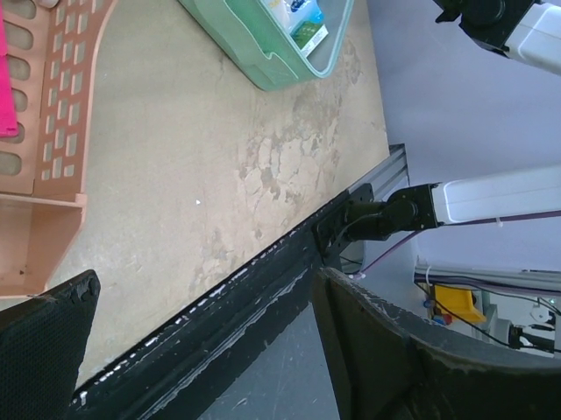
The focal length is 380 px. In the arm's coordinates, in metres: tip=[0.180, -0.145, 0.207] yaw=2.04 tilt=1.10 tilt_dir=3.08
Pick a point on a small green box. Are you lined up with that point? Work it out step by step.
Small green box: at (237, 21)
Spot straight below the gripper: (70, 257)
Error right in the image: about 0.157 m
Error up in the image: about 0.224 m
Image right, in the arm's axes = (cos(yaw), sin(yaw)) = (cos(2.04), sin(2.04)) = (-0.452, 0.892)
Image up, in the arm's axes = (-sin(yaw), cos(yaw)) = (-0.892, -0.452)
Move = error right * image right + error up * image up = 0.157 * (-0.452, 0.892) + 0.224 * (-0.892, -0.452) = (-0.271, 0.039) m
Goal = tip + move = (0.180, -0.145) + (-0.271, 0.039) = (-0.091, -0.106) m
Length of the move = sqrt((-0.271)^2 + 0.039^2) = 0.274 m
Lined up (within 0.02 m)? 0.274 >= 0.02, so no
